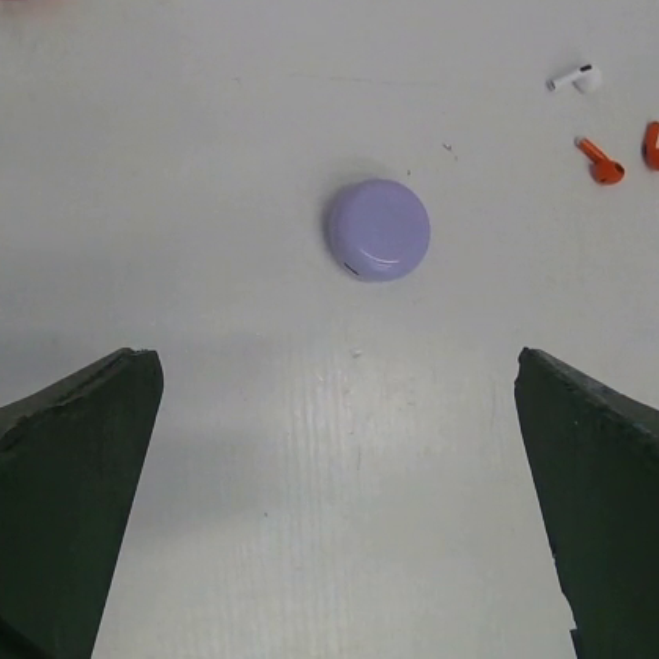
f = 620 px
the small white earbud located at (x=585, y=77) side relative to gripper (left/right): right
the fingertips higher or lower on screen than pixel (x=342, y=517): higher
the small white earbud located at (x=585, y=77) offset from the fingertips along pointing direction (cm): 24
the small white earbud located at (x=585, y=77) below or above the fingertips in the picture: above
